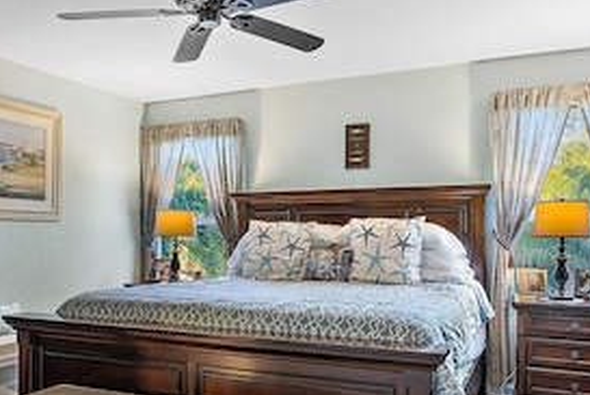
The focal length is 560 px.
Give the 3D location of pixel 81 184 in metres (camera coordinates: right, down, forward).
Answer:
(-1.87, -0.09, 5.00)

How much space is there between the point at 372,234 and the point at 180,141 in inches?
97.4

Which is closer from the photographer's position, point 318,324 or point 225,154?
point 318,324

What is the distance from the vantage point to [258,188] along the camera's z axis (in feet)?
17.0

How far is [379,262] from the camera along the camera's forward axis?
12.0 feet

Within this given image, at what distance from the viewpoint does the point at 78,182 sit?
16.3 ft

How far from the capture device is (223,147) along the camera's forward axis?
17.3 ft

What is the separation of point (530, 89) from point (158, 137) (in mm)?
3361

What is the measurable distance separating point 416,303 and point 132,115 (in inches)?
154

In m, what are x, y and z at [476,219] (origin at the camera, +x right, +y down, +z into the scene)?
(1.36, 0.18, 4.14)

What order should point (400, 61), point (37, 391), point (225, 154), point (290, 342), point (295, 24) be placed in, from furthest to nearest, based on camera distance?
point (225, 154), point (400, 61), point (295, 24), point (37, 391), point (290, 342)

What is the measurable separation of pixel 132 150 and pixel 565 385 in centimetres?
428

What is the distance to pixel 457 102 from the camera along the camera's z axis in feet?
14.6

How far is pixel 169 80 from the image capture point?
4.94 meters

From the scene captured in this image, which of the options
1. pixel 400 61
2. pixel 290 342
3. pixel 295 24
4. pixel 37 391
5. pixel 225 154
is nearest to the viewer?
pixel 290 342

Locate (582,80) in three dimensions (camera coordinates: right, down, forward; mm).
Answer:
(2041, -805, 4014)

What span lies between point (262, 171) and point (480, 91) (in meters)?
1.98

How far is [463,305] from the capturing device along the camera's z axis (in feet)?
9.82

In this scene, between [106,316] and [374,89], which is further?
[374,89]

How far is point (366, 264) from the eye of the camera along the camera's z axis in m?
3.67

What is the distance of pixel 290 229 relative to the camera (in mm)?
4073

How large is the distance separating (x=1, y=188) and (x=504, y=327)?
3.90m

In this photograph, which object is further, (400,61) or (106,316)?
(400,61)
